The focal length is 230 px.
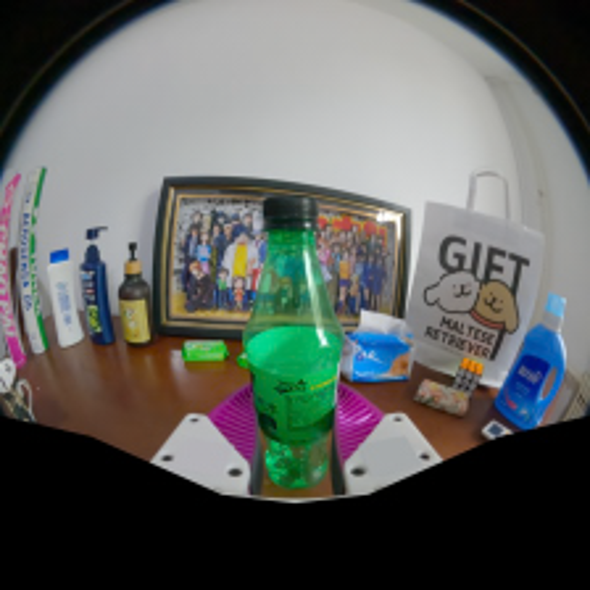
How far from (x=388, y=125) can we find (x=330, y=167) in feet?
0.909

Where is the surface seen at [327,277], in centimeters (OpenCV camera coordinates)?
(7.5, -3.7, 52.5)

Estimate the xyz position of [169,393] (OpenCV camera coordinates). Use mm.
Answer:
(-190, 150, 286)

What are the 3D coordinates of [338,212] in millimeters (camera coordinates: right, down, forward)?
(102, -194, 516)

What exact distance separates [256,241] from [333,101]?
1.561ft

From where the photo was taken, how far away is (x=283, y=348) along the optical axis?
98 millimetres

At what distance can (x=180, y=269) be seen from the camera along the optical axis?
0.451 metres

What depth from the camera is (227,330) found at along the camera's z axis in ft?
1.559

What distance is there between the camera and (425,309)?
1.445 feet

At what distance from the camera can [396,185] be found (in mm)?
578

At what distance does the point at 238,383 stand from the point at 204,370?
7.0cm

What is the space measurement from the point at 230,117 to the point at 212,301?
46.9 centimetres

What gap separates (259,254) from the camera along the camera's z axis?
19.08 inches

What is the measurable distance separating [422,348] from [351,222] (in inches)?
13.35

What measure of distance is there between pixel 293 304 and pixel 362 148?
62.3 centimetres

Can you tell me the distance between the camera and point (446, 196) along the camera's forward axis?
24.56 inches

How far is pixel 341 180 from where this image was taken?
1.783 feet

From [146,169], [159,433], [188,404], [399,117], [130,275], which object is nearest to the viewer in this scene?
[159,433]

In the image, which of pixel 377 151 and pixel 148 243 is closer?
pixel 148 243

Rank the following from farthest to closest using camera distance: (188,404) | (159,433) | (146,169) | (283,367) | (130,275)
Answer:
1. (146,169)
2. (130,275)
3. (188,404)
4. (159,433)
5. (283,367)

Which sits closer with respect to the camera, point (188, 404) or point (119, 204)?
point (188, 404)

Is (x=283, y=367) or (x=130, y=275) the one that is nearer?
(x=283, y=367)

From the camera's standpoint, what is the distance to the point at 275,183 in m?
0.453
